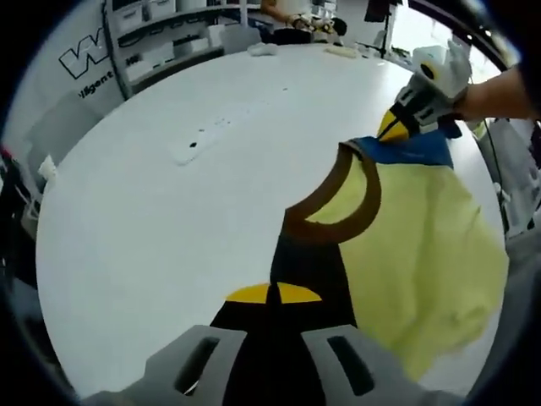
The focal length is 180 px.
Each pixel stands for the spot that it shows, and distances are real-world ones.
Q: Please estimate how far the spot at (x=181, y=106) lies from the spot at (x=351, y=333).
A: 42.0 cm
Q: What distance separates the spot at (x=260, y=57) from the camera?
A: 56.4 cm
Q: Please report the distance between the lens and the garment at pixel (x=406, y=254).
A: 12.8 cm
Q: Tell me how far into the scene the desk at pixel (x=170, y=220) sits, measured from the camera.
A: 15.7 cm
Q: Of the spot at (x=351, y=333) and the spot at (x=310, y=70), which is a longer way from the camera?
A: The spot at (x=310, y=70)
